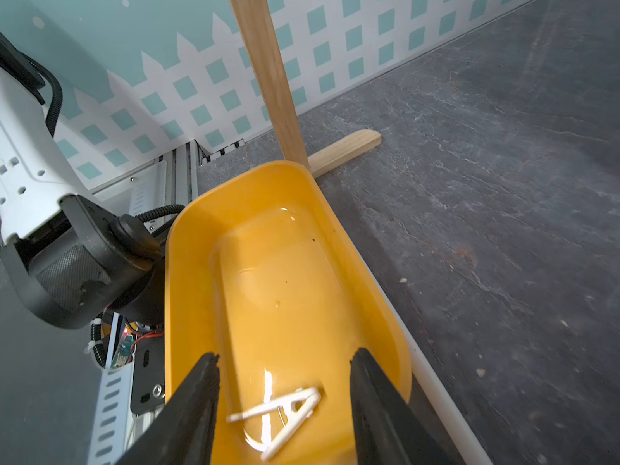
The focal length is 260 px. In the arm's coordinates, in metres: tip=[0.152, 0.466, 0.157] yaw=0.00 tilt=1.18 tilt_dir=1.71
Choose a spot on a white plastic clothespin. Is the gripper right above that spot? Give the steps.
White plastic clothespin: at (308, 396)
Where the gripper would land: (336, 418)
Gap right in the image ≈ -0.020 m
Gap up in the image ≈ 0.014 m
Image right, in the arm's axes = (cos(yaw), sin(yaw)) = (cos(0.00), sin(0.00)) = (1.000, 0.000)
Image up, in the arm's axes = (-sin(yaw), cos(yaw)) = (0.000, 1.000)
Move = gap right × image right + gap up × image up = -0.020 × (1.000, 0.000) + 0.014 × (0.000, 1.000) = (-0.020, 0.014) m
Target = tip + move = (0.152, 0.466) + (-0.020, 0.014) = (0.132, 0.480) m
Distance to move = √((-0.020)² + 0.014²) = 0.024 m
Lined up (within 0.02 m)? 0.024 ≥ 0.02, so no
